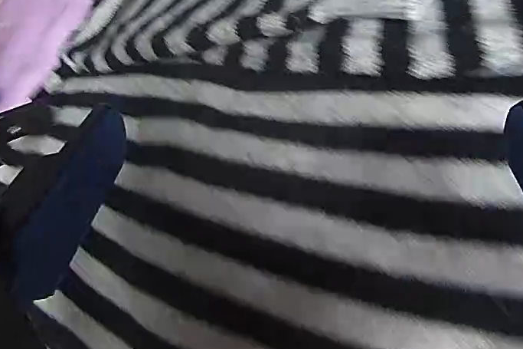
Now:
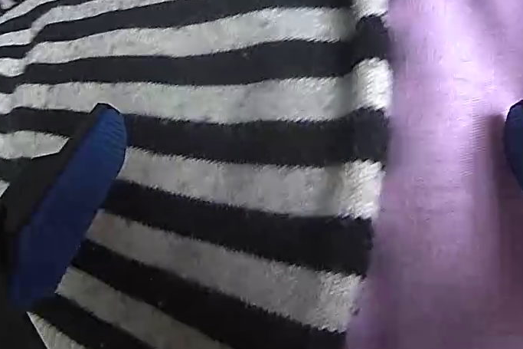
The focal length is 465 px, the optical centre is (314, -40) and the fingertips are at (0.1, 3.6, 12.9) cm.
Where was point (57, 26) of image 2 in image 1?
[189, 155]
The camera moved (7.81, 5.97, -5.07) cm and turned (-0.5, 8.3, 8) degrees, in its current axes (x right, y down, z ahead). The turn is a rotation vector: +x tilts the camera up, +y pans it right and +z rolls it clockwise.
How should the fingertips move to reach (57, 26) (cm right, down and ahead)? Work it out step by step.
In image 1: (189, 155)
Lens distortion: large, but it mostly cancels out here
Corrected for the turn = (189, 155) rotated by (0.5, -8.3, -8) degrees = (144, 180)
Shift in y = 180 - 26 = 154 px
Pixels from centre = 180 - (-40) = 220 px
Depth = (focal length × move down - pixels from centre × move ahead) / shift = (465 × 5.97 - 220 × (-5.07)) / 154 = (2776.05 - (-1115.4)) / 154 = 3891.45 / 154 = 25.3 cm
Right of the camera ≈ -15.9 cm
Down from the camera ≈ 4.1 cm
Offset = (right, down, depth) - fingertips = (-15.9, 4.1, 25.3) - (0.1, 3.6, 12.9) = (-16.0, 0.5, 12.4) cm
Between the fingers? no
